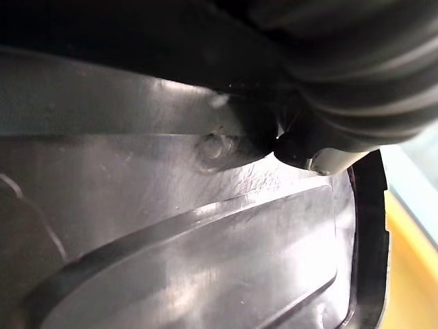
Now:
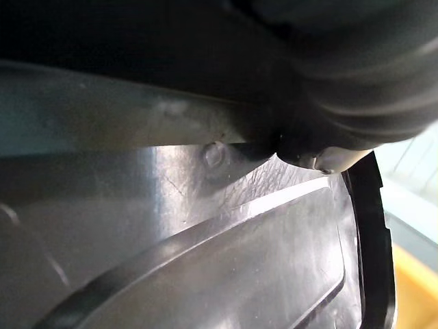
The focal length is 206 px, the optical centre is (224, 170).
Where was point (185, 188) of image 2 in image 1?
moved
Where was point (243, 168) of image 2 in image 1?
moved
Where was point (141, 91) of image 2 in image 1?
moved
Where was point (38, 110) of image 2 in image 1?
moved
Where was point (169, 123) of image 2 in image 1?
moved
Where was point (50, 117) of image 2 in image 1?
moved
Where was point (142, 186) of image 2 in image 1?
moved
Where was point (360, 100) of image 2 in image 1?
on the gripper
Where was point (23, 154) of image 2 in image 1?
moved
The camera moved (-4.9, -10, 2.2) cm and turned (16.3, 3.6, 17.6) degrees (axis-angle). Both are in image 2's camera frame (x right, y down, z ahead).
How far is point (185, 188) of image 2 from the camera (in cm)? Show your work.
Same point in image 1: it moved, so can't triangulate
Depth by eye ~ 8.3 cm
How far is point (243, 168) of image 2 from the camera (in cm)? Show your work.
Same point in image 1: it moved, so can't triangulate
Depth by eye ~ 9.9 cm
